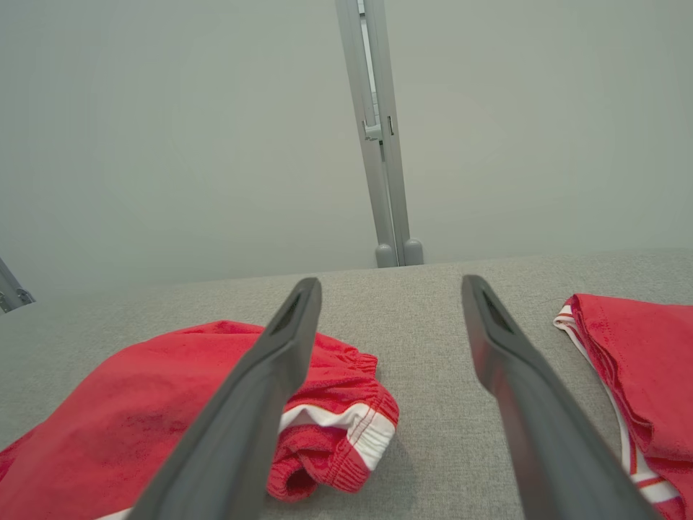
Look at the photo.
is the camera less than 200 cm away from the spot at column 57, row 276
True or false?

True.

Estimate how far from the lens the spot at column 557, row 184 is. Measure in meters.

The spot at column 557, row 184 sits about 0.619 m away.

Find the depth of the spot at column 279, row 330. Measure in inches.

It's roughly 3.6 in from the lens.

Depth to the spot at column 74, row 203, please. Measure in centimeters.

Close to 78.4 cm.

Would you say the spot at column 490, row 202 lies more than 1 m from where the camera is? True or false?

False.

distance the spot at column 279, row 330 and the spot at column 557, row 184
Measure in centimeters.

roughly 68.4 cm

